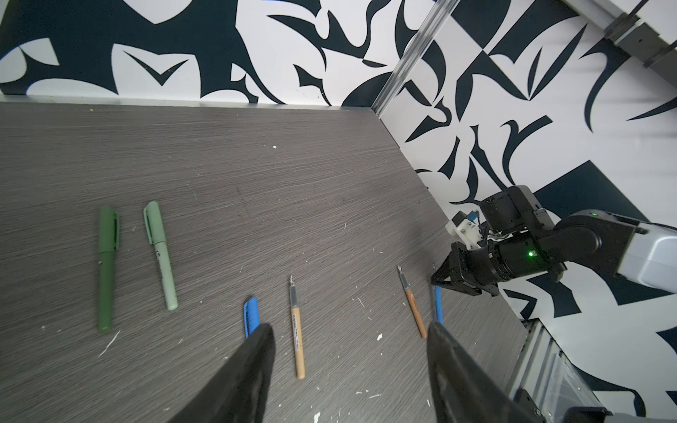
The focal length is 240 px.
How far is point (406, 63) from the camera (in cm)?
70.8
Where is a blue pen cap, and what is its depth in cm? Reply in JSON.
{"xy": [252, 304], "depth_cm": 31.6}
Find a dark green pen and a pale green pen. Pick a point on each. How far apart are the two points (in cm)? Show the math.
Dark green pen: pixel (109, 222), depth ≈ 28.7 cm
Pale green pen: pixel (151, 212), depth ≈ 31.6 cm
Offset across the image ≈ 3.0 cm
Depth offset = 31.6 - 28.7 = 2.9 cm
Total distance = √(offset across the image² + depth offset²) = √(3.0² + 2.9²) = 4.2 cm
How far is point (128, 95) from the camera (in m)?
0.412
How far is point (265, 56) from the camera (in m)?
0.488
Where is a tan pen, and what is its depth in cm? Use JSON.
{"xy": [292, 287], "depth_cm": 35.5}
